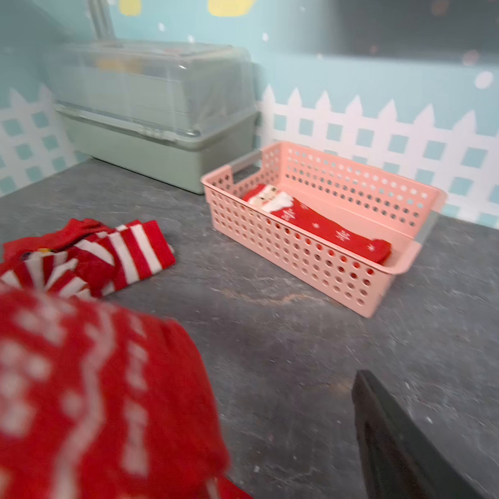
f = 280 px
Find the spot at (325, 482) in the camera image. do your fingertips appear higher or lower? higher
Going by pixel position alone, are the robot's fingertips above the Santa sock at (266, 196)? no
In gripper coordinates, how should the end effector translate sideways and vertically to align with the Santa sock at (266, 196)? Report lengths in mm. 15 millimeters to the right, 67 millimeters down
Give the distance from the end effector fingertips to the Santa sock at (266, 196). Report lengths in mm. 423 millimeters
